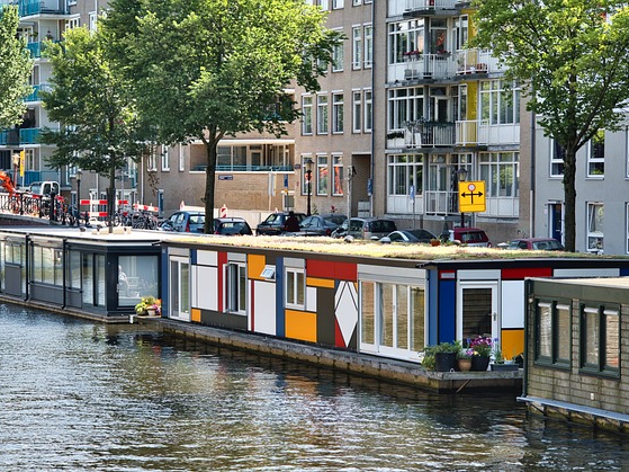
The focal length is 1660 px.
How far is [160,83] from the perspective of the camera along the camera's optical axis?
73.6 metres

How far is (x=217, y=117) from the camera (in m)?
74.4

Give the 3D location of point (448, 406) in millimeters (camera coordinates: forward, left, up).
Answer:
(36167, -2917, -3702)

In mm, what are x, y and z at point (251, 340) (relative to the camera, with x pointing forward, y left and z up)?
(46556, 1768, -2936)

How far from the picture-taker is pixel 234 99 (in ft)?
242

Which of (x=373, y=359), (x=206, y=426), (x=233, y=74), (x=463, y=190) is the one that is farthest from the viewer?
(x=233, y=74)

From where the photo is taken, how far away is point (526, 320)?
34767 mm

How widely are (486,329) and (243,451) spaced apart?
916 centimetres

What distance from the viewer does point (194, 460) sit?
30.3 m

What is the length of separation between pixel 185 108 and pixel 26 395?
37.1 m

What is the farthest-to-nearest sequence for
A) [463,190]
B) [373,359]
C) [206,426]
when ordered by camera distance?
[463,190]
[373,359]
[206,426]

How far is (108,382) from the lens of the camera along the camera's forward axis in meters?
40.9

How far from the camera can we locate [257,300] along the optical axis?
4693cm

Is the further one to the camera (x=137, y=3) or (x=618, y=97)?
(x=137, y=3)

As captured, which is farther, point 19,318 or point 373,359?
point 19,318

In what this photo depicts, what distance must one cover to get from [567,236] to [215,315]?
14.2 m

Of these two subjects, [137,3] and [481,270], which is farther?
[137,3]

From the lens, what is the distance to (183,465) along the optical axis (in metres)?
29.7

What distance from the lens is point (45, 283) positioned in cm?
6246

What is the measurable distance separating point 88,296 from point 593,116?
1854 cm

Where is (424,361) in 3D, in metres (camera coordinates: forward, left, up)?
(37.76, -2.51, -2.84)

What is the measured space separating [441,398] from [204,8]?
38563 millimetres

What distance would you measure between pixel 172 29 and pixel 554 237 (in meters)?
19.2
